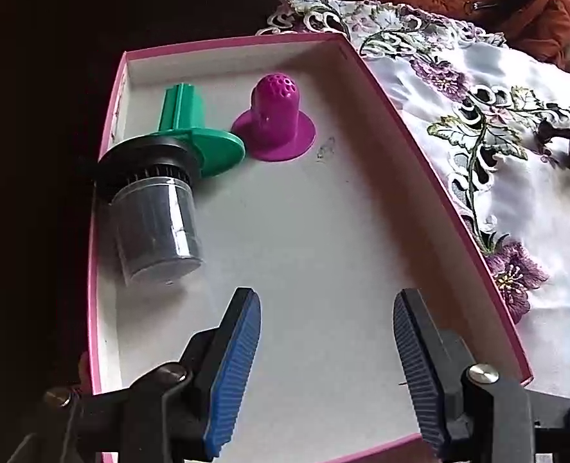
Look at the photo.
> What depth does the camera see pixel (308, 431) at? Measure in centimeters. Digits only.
16.3
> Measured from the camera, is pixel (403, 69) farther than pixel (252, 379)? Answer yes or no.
yes
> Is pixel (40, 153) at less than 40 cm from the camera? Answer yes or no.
yes
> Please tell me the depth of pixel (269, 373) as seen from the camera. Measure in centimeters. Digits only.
17.9
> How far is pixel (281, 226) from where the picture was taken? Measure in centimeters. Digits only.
22.6
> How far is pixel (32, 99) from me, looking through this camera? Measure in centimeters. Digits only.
28.7
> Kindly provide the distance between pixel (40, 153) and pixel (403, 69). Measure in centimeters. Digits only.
31.6
